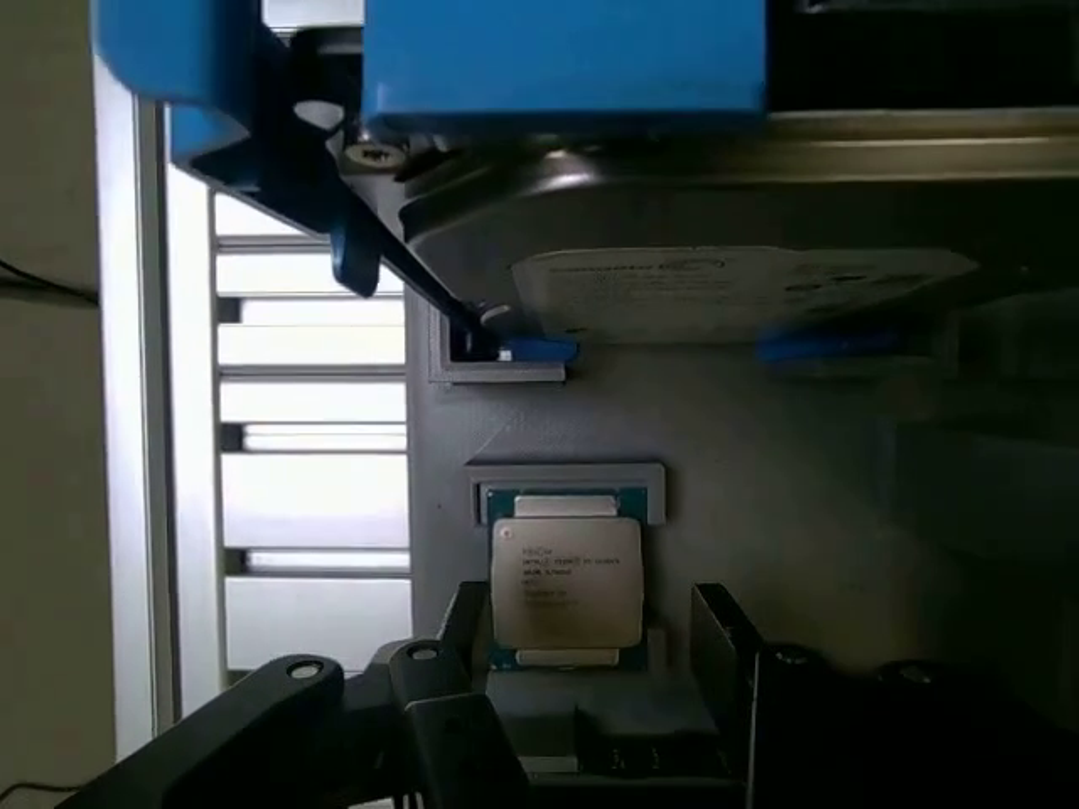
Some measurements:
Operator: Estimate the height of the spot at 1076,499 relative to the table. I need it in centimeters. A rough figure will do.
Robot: 7
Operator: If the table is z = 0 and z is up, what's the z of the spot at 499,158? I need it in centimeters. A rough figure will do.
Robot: 14
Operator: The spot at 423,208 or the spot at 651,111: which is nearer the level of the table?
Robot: spot at 423,208
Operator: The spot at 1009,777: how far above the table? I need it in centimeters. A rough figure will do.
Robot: 12
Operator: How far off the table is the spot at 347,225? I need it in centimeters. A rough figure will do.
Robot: 13
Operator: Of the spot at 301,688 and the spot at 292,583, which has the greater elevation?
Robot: spot at 301,688
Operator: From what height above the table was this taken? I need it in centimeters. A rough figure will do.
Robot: 20
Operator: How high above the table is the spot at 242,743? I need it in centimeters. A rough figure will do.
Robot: 12
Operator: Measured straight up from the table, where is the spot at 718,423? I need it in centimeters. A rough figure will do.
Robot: 0
